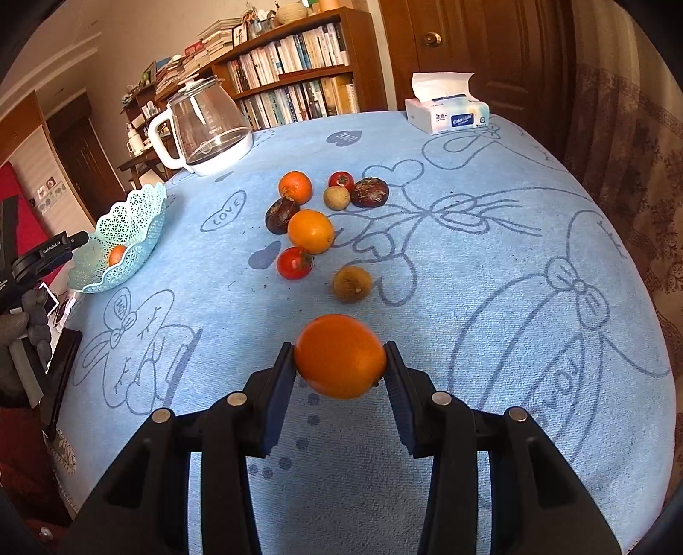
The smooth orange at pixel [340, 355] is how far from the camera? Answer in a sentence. Seen from the camera, the smooth orange at pixel [340, 355] lies at a depth of 10 cm.
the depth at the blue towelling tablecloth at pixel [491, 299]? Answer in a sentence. The camera sees the blue towelling tablecloth at pixel [491, 299] at a depth of 17 cm.
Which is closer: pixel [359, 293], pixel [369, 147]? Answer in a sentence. Between pixel [369, 147] and pixel [359, 293], the nearer to the camera turns out to be pixel [359, 293].
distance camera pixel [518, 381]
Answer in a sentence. Seen from the camera, pixel [518, 381] lies at a depth of 13 cm.
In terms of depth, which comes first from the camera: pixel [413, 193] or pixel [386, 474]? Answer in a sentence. In this photo, of pixel [413, 193] and pixel [386, 474], the one closer to the camera is pixel [386, 474].
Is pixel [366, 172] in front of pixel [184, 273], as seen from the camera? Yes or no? No
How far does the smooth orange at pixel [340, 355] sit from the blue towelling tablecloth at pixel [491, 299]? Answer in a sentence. From the blue towelling tablecloth at pixel [491, 299] to the smooth orange at pixel [340, 355] it is 13 cm.
